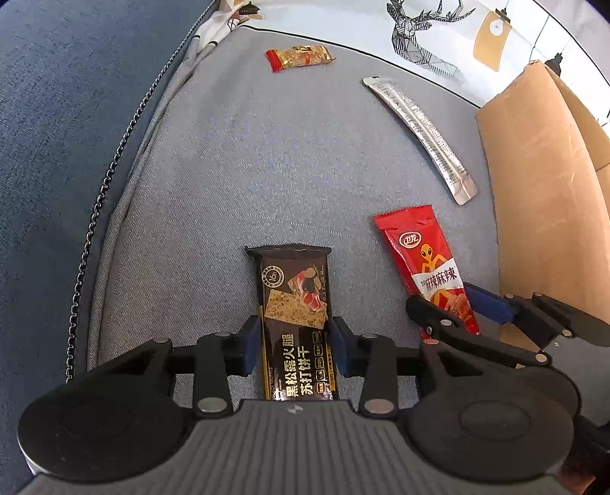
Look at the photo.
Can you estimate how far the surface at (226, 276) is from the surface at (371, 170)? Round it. 15 centimetres
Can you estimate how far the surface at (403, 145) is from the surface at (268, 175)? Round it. 14 centimetres
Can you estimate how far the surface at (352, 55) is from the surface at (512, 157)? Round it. 21 centimetres
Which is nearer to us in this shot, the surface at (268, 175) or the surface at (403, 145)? The surface at (268, 175)
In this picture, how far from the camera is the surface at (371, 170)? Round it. 23 centimetres
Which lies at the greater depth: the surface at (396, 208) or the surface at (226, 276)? The surface at (396, 208)
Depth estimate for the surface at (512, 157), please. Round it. 22 centimetres
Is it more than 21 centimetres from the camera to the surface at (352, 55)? Yes
